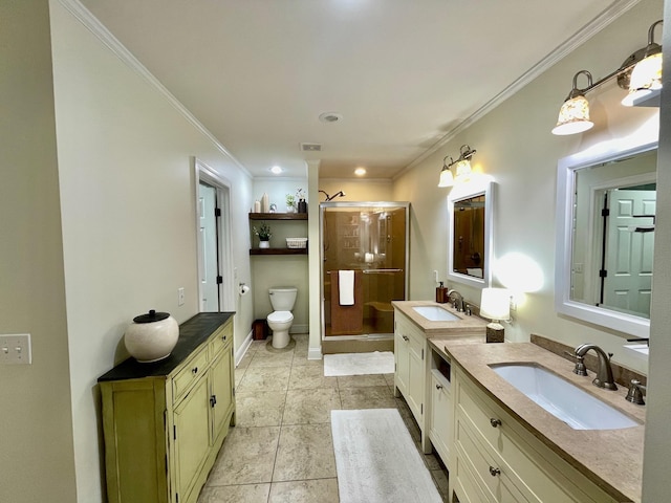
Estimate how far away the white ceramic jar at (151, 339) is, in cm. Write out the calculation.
Endpoints: (123, 337), (179, 337)
Actual size ≈ 26.6 cm
Size in the image = 179 − 123 = 56 px
Focal length ≈ 280 px
Depth = focal length × actual size ÷ size in the image = 280 × 26.6 ÷ 56 = 133.0 cm
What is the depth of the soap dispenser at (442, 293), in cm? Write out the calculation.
Endpoints: (441, 281), (441, 303)
Actual size ≈ 21.5 cm
Size in the image = 303 − 281 = 22 px
Depth = focal length × actual size ÷ size in the image = 280 × 21.5 ÷ 22 = 273.6 cm
